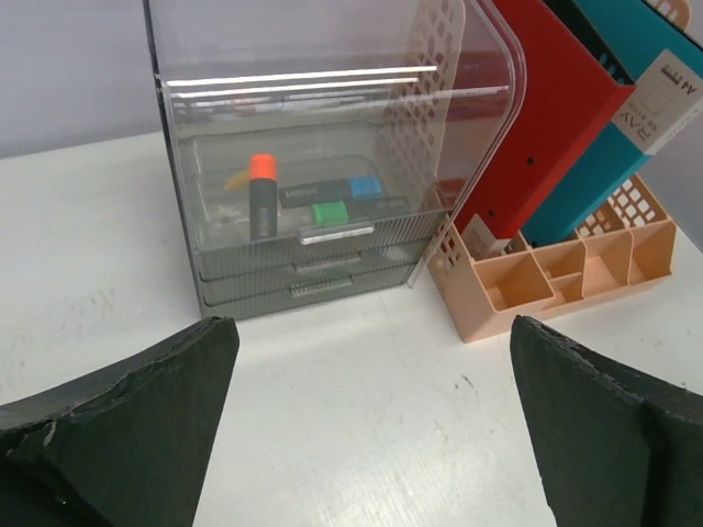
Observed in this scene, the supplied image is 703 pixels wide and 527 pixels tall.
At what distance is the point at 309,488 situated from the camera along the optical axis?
45.9 centimetres

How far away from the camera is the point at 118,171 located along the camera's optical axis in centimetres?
61.4

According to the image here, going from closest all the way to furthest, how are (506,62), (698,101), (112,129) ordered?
(506,62) < (698,101) < (112,129)

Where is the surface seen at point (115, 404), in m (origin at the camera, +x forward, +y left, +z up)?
(0.084, 0.041, -0.025)

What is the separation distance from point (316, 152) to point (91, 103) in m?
0.412

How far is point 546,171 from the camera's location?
441mm

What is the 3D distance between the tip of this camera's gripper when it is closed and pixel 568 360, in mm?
63

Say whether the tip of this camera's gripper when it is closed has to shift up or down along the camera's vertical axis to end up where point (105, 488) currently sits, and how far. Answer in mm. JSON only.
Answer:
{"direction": "down", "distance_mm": 18}

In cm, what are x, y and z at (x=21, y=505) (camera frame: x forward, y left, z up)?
(6.4, 4.3, -3.2)

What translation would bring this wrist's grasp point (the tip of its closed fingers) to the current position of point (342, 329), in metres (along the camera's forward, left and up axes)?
(0.404, 0.016, -0.057)

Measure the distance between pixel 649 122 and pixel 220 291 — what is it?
0.449 m

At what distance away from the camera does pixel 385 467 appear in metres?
0.481

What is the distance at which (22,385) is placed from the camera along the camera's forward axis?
46.6 cm

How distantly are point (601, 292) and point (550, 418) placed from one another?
1.810ft

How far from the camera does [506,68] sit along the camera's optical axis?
340 mm

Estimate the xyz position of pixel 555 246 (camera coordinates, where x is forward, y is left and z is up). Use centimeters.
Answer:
(55.9, -24.4, 2.0)

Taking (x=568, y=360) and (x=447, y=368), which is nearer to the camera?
(x=568, y=360)

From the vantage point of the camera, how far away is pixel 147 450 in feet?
0.315

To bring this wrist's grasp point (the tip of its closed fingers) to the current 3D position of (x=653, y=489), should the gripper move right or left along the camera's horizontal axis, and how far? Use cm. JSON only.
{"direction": "right", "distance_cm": 4.0}

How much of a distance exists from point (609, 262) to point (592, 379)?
624 millimetres

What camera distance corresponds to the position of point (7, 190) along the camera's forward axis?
0.573m

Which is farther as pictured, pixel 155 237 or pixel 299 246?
pixel 155 237

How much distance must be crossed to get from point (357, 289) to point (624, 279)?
36.6 centimetres

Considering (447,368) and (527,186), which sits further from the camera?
(447,368)

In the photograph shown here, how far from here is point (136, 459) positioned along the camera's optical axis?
91 millimetres

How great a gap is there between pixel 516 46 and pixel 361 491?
1.366 feet

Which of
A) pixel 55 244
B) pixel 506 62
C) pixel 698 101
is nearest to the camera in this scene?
pixel 506 62
